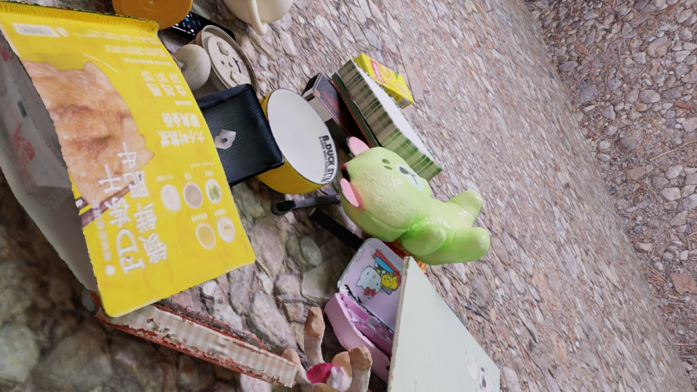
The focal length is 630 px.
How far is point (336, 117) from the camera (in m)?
0.89
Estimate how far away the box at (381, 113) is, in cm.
89.4
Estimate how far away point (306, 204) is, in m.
0.75
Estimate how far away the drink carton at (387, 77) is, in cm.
104.4
